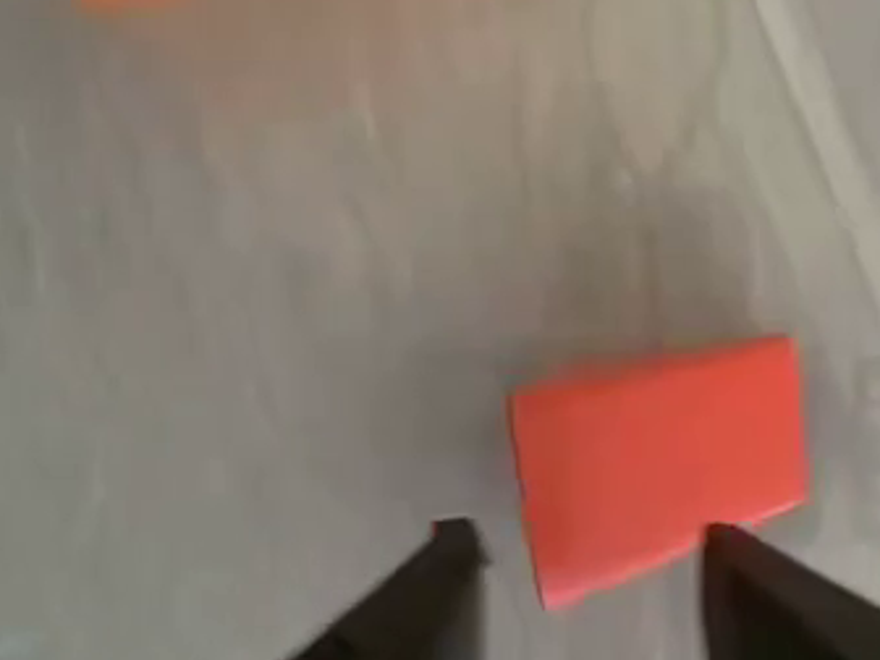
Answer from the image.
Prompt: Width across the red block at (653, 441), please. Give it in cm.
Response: I'd put it at 3.0cm.

